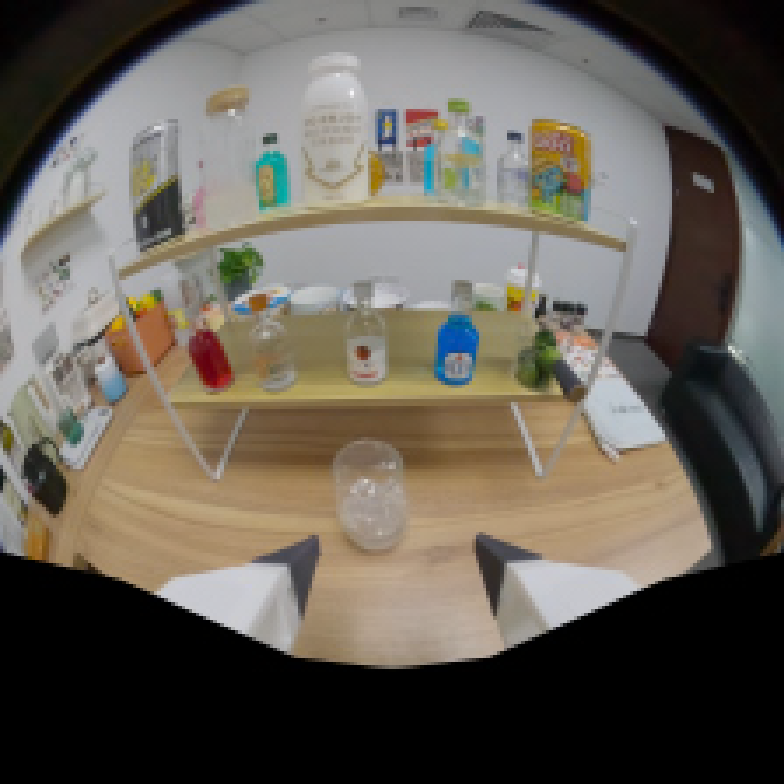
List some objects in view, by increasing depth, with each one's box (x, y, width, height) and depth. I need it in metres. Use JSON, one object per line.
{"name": "clear glass bottle", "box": [441, 98, 42, 108], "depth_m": 0.161}
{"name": "clear glass bottle", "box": [497, 130, 31, 76], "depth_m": 0.240}
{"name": "clear glass bottle", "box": [256, 133, 34, 77], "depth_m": 0.242}
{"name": "clear glass bottle", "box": [346, 280, 42, 105], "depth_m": 0.261}
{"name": "blue glass bottle", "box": [434, 280, 46, 105], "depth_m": 0.264}
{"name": "red liquid bottle", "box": [189, 322, 45, 70], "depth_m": 0.266}
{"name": "clear glass bottle", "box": [248, 294, 50, 98], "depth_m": 0.270}
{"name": "clear glass bottle", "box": [511, 312, 28, 76], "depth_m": 0.282}
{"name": "two-tier wooden shelf rack", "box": [108, 196, 529, 284], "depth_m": 0.303}
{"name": "clear glass cup", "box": [332, 441, 74, 109], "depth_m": 0.308}

